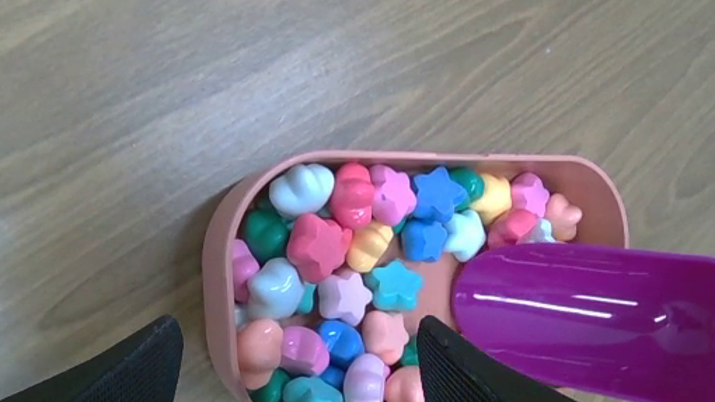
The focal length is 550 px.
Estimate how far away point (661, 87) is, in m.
0.324
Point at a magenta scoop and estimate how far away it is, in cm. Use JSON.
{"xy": [644, 327], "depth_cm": 19.8}
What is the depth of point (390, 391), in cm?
22.3
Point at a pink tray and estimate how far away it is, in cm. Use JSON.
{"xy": [572, 177], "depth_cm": 24.9}
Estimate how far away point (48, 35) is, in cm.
18.6
